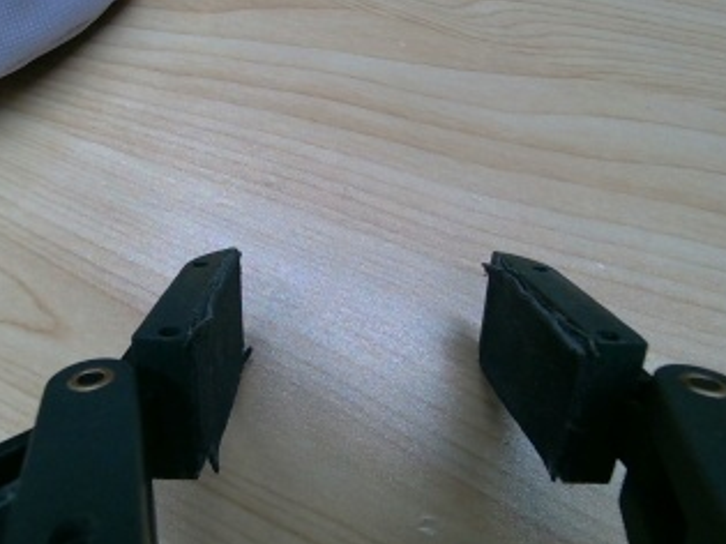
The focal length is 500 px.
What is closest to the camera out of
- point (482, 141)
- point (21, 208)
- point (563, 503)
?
point (563, 503)

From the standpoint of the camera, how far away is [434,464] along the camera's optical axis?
97mm

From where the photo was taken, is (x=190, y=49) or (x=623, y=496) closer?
(x=623, y=496)

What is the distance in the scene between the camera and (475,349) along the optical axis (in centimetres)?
11.0

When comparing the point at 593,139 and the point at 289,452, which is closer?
the point at 289,452

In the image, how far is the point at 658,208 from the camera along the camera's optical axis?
0.134m

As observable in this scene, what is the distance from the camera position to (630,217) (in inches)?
5.19

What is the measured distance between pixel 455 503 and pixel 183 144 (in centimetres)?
11.0

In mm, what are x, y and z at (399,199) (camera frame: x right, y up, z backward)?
(9, 18, -129)

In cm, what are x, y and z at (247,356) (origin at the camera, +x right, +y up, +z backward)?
(-2.5, -1.8, -10.5)

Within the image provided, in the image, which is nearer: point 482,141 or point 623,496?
point 623,496

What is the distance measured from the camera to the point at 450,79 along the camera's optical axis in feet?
0.502

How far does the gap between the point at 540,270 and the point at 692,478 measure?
41 mm

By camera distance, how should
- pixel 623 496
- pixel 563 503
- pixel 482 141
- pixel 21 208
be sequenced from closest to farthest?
1. pixel 623 496
2. pixel 563 503
3. pixel 21 208
4. pixel 482 141

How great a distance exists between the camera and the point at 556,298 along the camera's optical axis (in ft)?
0.260

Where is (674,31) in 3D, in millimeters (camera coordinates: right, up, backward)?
(101, 79, -172)

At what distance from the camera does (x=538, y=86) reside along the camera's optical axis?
0.506ft

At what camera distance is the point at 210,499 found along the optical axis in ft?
0.297

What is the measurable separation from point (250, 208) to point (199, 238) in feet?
0.049

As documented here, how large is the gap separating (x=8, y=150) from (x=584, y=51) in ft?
0.571

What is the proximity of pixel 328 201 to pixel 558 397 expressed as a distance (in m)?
0.074

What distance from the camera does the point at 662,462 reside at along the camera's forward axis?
0.062 metres

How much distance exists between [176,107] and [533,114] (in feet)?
0.338
